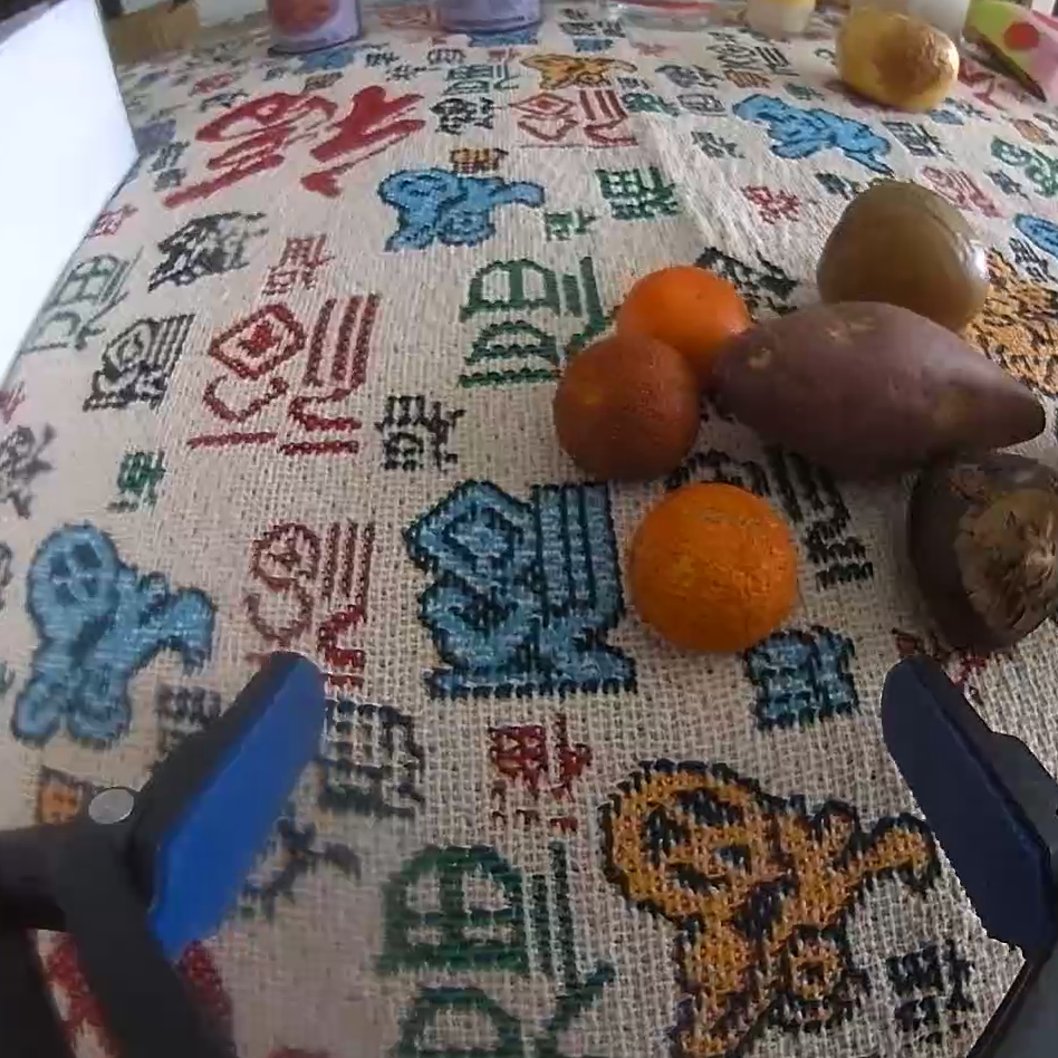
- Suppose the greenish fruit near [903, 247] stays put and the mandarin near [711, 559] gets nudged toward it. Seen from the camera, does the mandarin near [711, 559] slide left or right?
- right
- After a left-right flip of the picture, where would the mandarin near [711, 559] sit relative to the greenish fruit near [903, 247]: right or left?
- right
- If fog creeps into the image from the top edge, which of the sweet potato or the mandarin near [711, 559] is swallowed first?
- the sweet potato
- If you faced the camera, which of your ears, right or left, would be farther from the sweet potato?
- right
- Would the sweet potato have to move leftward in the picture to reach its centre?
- yes
